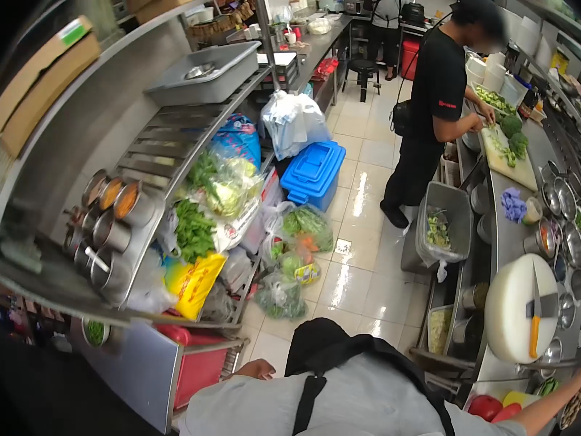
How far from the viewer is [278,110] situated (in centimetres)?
98.1

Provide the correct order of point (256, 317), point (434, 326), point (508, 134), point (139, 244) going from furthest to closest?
point (256, 317)
point (434, 326)
point (508, 134)
point (139, 244)

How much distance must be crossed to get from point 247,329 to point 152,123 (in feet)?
4.321

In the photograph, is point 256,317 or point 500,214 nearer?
point 500,214

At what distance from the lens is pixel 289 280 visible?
126.9 centimetres

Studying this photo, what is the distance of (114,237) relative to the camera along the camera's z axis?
45.8cm

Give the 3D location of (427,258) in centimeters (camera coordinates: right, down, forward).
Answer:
(64.5, 18.7, 90.3)

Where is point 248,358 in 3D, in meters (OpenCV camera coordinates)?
(-0.297, 0.921, 1.256)

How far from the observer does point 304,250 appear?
4.441 ft

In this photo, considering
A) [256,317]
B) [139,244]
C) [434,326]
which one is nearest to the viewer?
[139,244]

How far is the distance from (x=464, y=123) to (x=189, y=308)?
129.0cm

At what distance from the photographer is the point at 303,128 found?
3.662 ft

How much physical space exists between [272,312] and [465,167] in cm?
147.7

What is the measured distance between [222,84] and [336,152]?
2.613 feet

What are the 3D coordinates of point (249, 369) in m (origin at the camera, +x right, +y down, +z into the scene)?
(-0.129, 0.440, 0.536)

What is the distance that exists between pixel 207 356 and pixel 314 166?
1.161 m

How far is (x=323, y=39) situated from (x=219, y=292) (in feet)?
6.953

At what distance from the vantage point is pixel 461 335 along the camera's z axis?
0.601 meters

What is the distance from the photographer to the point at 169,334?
748 millimetres

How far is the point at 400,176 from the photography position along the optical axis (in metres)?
1.097

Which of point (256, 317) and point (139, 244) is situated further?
point (256, 317)

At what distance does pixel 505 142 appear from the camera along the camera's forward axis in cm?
65.8
